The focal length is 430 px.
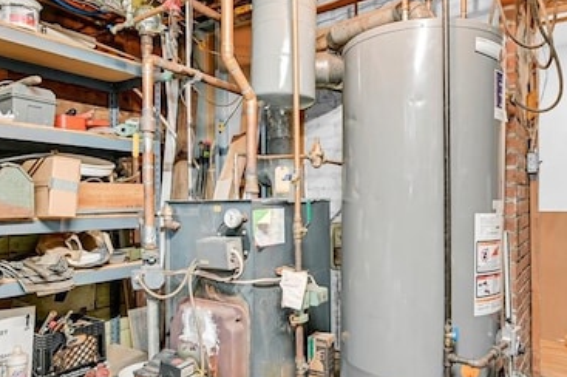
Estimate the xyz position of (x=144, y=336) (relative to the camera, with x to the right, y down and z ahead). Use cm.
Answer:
(-84, 91, 266)

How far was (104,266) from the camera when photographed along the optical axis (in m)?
2.33

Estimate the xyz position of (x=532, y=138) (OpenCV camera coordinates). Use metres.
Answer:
(1.50, -0.30, 2.51)

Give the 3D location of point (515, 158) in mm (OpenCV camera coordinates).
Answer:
(1171, -150, 2105)

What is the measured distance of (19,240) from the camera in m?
2.51

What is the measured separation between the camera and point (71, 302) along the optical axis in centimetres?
264

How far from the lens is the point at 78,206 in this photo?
2.19 m

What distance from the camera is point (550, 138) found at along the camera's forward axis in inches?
136

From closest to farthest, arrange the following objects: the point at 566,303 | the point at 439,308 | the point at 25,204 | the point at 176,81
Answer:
1. the point at 439,308
2. the point at 25,204
3. the point at 176,81
4. the point at 566,303

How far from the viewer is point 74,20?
2.75 m

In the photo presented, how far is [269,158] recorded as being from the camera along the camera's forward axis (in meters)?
2.47

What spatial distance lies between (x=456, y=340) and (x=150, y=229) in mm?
1464

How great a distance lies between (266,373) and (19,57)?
2059 millimetres

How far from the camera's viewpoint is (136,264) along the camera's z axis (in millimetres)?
2407

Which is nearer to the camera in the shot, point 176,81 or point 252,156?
point 252,156

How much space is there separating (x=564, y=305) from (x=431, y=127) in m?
2.43

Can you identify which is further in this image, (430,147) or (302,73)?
(302,73)

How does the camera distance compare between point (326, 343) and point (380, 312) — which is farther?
point (326, 343)

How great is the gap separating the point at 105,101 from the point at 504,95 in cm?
239

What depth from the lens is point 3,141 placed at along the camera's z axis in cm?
239

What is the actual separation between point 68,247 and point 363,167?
162 cm

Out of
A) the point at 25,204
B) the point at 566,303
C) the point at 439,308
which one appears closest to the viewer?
the point at 439,308

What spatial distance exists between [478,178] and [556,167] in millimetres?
2305
